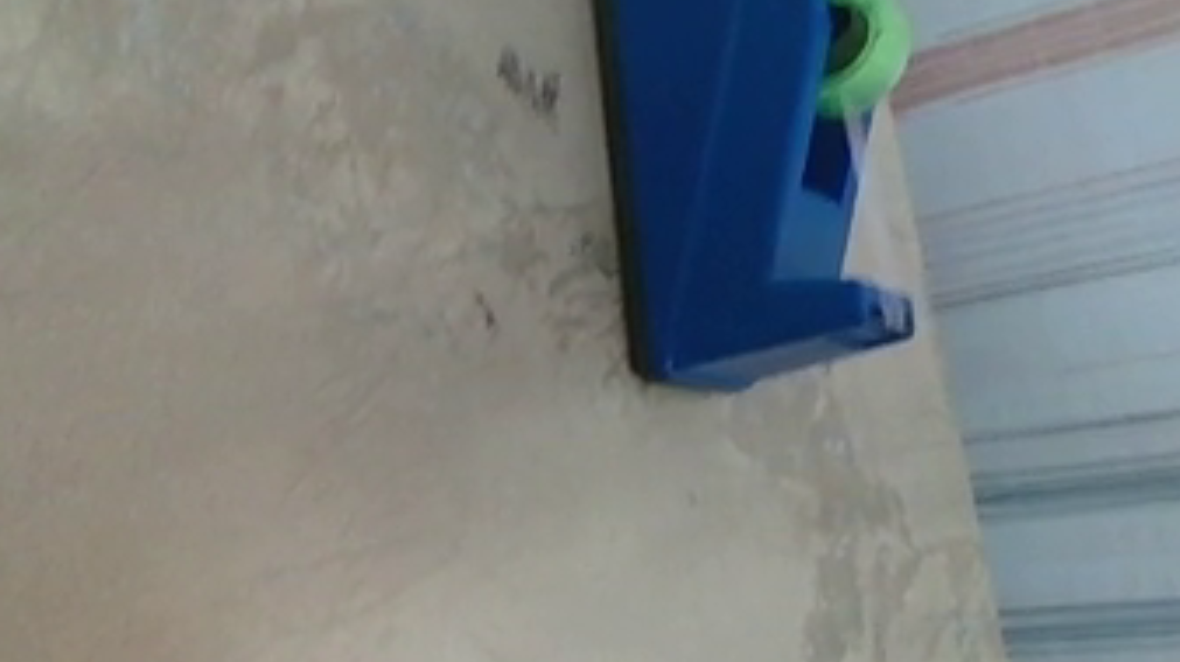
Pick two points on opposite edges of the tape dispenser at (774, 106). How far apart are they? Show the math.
Actual size: about 8.0 cm
Edge pixels: (608, 123), (886, 95)
Apparent size = sqrt((886 - 608)^2 + (123 - 95)^2) = 279 px
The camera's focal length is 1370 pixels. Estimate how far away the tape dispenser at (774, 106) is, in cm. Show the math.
Depth = focal length * actual size / apparent size = 1370 * 8.0 / 279 = 39.3 cm
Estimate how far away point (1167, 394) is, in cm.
66.5
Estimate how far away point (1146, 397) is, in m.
0.671
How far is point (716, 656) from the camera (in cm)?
40.8
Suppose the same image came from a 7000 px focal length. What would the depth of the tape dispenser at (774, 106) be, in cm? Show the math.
Depth = focal length * actual size / apparent size = 7000 * 8.0 / 279 = 200.7 cm
